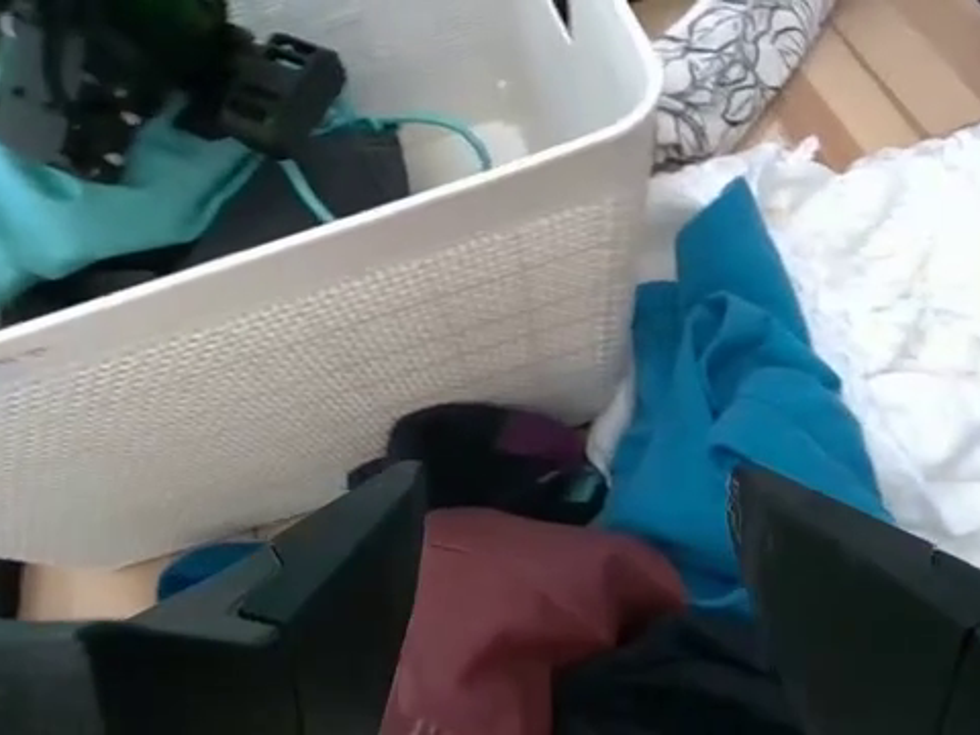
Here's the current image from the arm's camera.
What is the projected distance from the fingertips to the maroon garment at (513, 593) along the approach direction (inches)?
3.9 in
Along the approach axis, how far is the teal garment at (738, 388) ahead of the jaws (inches)?
6.6 in
Is the arm lined up on the teal garment at (738, 388), give or take 2 in? Write 1 for yes and 0 for no.
0
Sideways adjustment for the maroon garment at (513, 593) (inches)?
Left by 0.5 in
